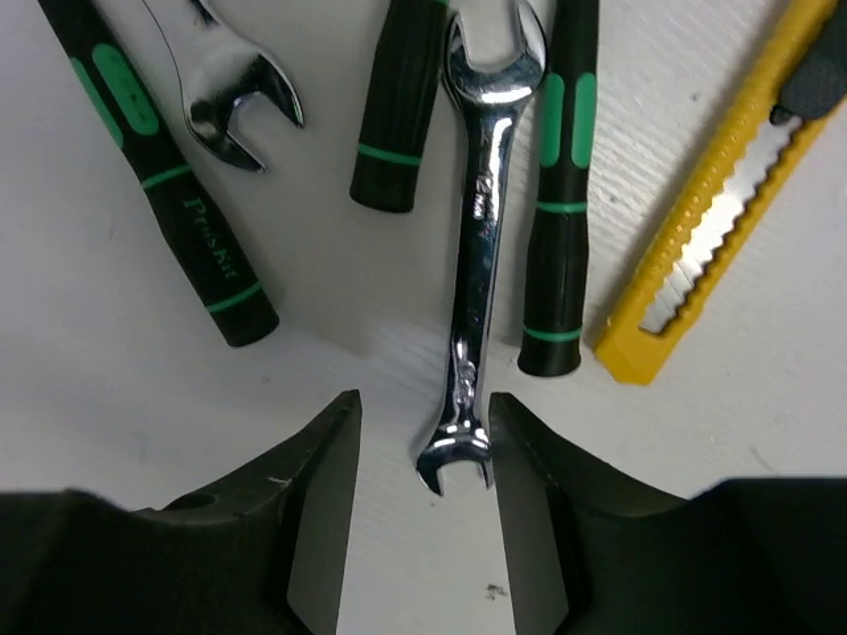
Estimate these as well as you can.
(1) In this picture, how far from the camera is the silver wrench @ (225,69)? In metres, please.
Solution: 0.126
(2) What direction, left or right, puts the gripper in line with the silver wrench @ (225,69)?
Solution: left
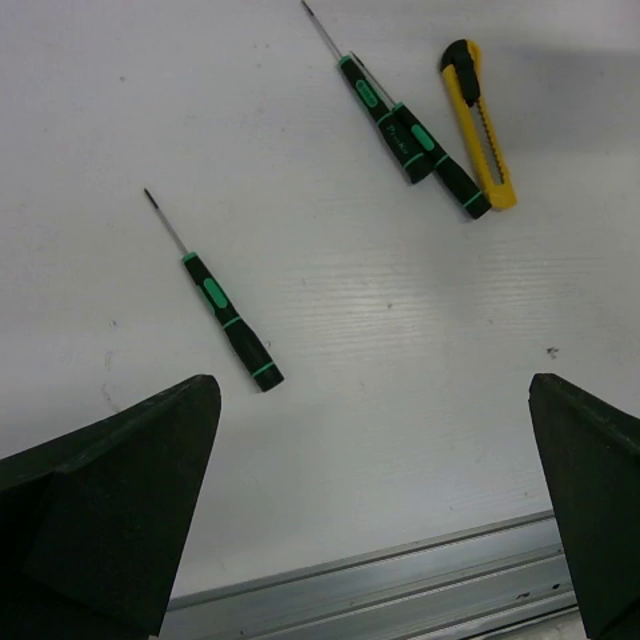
(3) In this picture, how far from the camera is the black-and-green screwdriver @ (456,179)? In metres, please.
Solution: 0.361
(4) What direction, left or right, puts the gripper in line with the black-and-green screwdriver @ (456,179)?
Solution: right
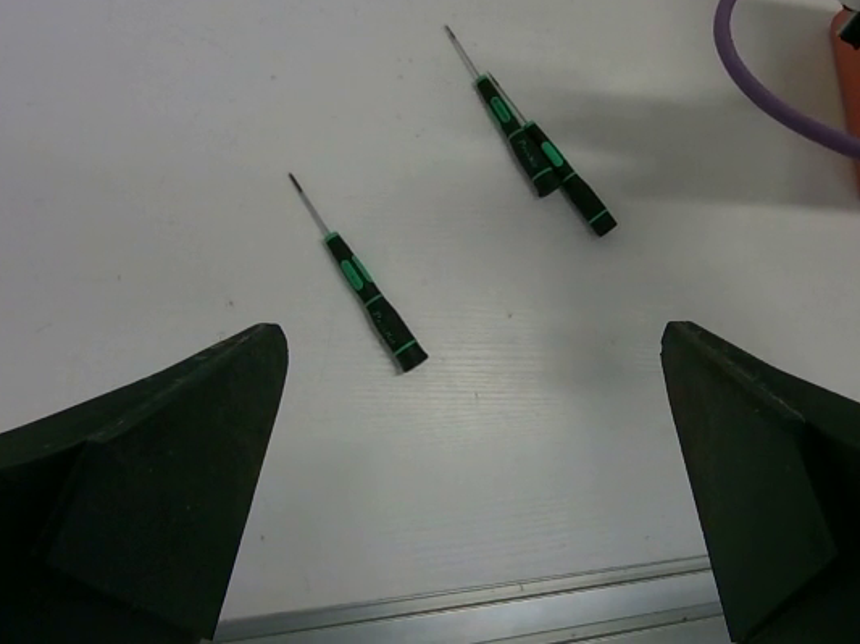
(5) In this picture, how far from the camera is the screwdriver @ (526,150)? In metres, please.
Solution: 0.437
(6) What direction, left or right, puts the gripper in line with the screwdriver @ (526,150)?
Solution: right
